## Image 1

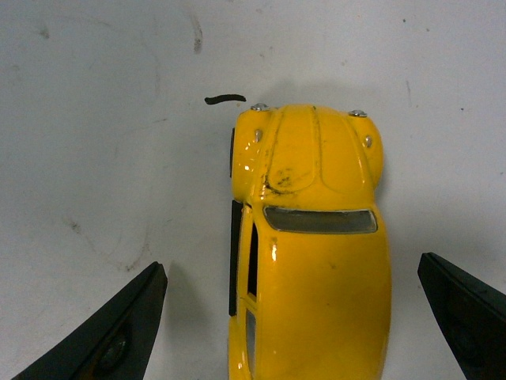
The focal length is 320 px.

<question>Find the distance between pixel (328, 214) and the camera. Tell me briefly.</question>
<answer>8.6 centimeters.</answer>
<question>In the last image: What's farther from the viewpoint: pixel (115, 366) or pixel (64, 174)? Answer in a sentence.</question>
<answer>Pixel (64, 174) lies farther out.</answer>
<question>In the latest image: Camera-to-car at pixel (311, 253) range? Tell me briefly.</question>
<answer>8.0 centimeters from the camera.</answer>
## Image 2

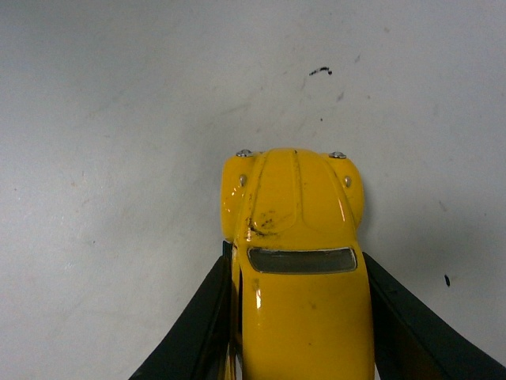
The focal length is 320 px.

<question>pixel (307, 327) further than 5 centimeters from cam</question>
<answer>Yes</answer>
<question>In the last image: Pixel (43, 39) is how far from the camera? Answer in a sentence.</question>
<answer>The depth is 12.7 centimeters.</answer>
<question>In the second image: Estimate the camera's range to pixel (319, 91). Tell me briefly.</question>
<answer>Looks like 13.6 centimeters.</answer>
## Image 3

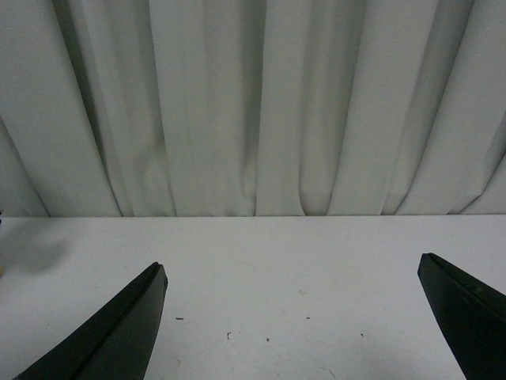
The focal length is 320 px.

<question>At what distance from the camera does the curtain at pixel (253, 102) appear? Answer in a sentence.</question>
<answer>That's 45.8 centimeters.</answer>
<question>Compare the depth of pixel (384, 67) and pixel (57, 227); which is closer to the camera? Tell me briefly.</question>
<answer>Closer: pixel (384, 67)</answer>
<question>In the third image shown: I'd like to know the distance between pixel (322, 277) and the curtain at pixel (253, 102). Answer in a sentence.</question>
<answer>That's roughly 27.1 centimeters.</answer>
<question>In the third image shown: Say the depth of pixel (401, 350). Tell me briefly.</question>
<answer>35.3 centimeters or so.</answer>
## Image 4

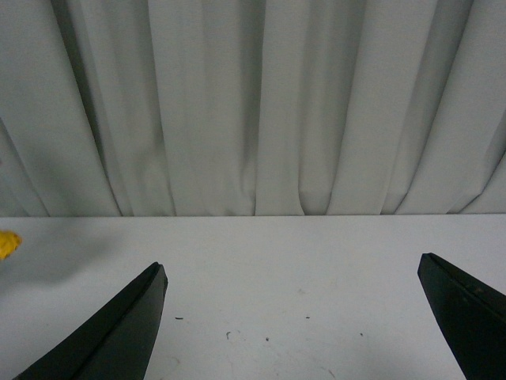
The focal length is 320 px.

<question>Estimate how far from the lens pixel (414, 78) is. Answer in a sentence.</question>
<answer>Its depth is about 40.2 centimeters.</answer>
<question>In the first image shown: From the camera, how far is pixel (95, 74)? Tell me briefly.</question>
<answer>11.2 centimeters, roughly.</answer>
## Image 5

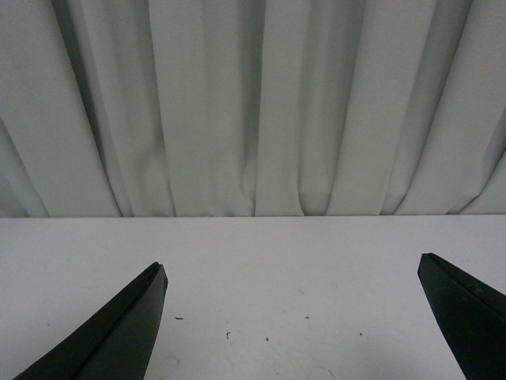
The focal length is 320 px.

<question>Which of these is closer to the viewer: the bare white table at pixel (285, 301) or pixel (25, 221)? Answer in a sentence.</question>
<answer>That would be the bare white table at pixel (285, 301).</answer>
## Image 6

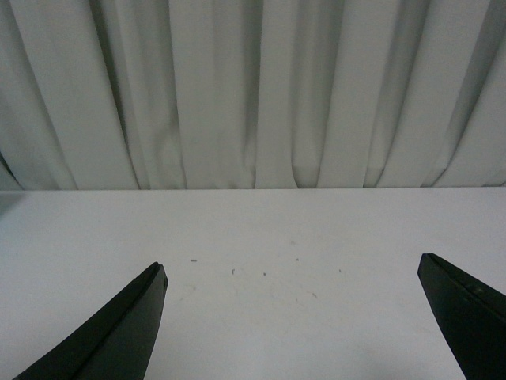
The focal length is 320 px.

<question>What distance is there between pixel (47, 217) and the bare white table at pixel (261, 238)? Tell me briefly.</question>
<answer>About 42.2 centimeters, straight-line.</answer>
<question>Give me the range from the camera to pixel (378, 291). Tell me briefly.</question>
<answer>Depth: 42.9 centimeters.</answer>
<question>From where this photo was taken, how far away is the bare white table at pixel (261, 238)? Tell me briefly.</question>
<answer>Looks like 53.9 centimeters.</answer>
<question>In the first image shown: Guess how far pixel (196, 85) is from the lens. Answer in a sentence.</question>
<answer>Its depth is about 11.7 centimeters.</answer>
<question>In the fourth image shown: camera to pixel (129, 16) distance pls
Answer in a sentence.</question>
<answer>The depth is 38.9 centimeters.</answer>
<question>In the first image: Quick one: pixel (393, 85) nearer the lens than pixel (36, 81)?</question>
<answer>No</answer>
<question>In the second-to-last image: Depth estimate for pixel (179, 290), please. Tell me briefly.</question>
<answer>Approximately 43.5 centimeters.</answer>
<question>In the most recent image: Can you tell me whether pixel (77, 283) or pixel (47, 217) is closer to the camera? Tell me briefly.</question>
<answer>Pixel (77, 283), it seems.</answer>
